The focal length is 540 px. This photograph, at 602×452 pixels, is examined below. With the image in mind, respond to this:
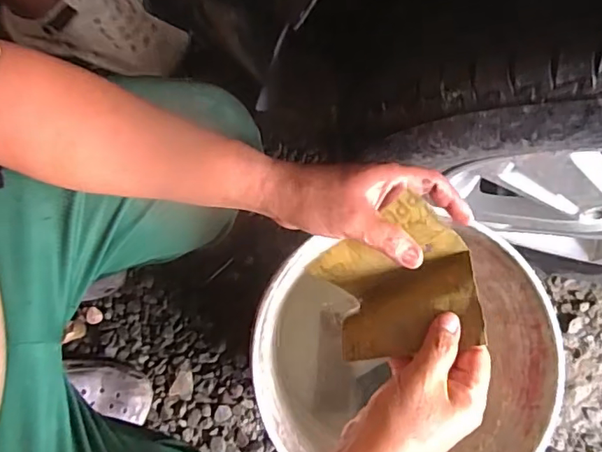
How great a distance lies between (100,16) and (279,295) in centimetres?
47.4

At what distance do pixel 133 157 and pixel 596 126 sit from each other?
0.312 meters

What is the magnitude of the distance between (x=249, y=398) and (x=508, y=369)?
376 millimetres

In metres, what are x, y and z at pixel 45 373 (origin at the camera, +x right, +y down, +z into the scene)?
(-0.210, 0.121, 0.439)

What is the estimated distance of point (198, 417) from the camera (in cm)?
78.2

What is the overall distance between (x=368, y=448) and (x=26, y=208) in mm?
336

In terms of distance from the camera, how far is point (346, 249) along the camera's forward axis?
43.0cm

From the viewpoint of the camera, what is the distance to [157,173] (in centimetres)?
40.6

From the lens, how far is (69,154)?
0.399m

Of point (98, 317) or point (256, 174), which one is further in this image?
point (98, 317)

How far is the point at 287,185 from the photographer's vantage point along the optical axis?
40.3 centimetres

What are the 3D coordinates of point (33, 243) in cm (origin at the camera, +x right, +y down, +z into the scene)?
(-22.7, 1.5, 45.5)

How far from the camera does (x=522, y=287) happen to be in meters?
0.538

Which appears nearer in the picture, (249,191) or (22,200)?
(249,191)

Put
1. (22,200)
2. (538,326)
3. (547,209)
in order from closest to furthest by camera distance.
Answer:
(22,200), (538,326), (547,209)

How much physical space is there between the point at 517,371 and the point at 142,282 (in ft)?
1.751

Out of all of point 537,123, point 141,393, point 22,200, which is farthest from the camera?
point 141,393

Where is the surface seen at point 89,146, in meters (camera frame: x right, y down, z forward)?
(-0.158, -0.059, 0.399)

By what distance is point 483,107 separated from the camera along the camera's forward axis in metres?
0.347

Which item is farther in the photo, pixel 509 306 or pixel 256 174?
pixel 509 306

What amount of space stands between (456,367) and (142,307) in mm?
548

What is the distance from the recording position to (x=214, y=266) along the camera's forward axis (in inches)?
31.92

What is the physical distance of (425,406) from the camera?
0.360 metres
